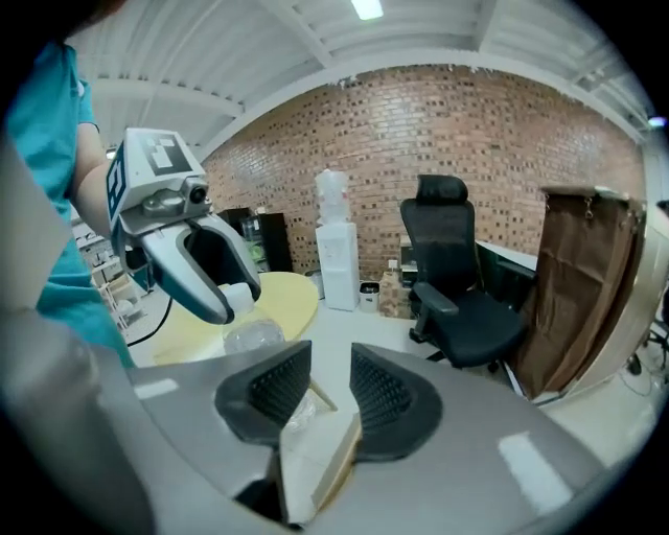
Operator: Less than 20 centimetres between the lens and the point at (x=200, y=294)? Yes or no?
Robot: yes
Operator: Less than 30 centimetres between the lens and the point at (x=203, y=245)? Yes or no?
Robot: yes
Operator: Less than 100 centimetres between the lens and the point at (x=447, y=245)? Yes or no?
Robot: yes
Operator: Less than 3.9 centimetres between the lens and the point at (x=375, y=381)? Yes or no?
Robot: no
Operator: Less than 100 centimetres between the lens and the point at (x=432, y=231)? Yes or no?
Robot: yes
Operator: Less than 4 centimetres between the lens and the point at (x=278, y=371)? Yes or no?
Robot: no
